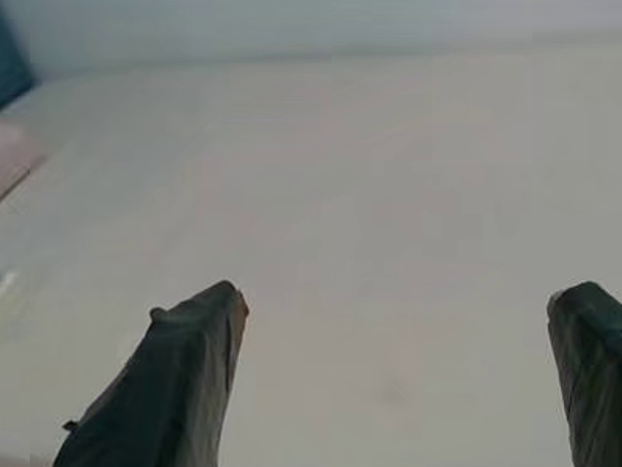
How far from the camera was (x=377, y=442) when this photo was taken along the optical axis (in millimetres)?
469

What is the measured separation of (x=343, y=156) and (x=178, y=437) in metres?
0.751

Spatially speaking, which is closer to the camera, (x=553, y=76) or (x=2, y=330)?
(x=2, y=330)

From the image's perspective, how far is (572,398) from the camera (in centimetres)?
9.4

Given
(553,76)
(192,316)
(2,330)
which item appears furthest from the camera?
(553,76)

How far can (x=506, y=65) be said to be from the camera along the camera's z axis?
0.928 meters

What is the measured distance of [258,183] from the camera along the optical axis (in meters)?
0.803

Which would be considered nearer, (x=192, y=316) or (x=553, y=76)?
(x=192, y=316)

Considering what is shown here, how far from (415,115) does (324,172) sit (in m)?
0.163

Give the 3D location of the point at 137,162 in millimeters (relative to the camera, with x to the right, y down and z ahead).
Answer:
(-257, -105, 956)

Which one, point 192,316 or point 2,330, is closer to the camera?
point 192,316

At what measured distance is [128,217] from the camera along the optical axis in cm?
82.4

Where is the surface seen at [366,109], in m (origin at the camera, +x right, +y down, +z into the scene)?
(0.079, -0.174, 0.896)

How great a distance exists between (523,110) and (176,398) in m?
0.811

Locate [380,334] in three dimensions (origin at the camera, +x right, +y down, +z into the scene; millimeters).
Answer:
(60, 86, 547)

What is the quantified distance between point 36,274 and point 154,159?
248 millimetres

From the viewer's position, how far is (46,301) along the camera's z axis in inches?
28.62

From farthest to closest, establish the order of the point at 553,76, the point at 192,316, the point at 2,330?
the point at 553,76 → the point at 2,330 → the point at 192,316

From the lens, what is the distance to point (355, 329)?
0.557 metres

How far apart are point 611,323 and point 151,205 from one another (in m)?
0.789

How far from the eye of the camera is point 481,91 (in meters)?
0.872

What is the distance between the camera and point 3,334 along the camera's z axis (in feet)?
2.295
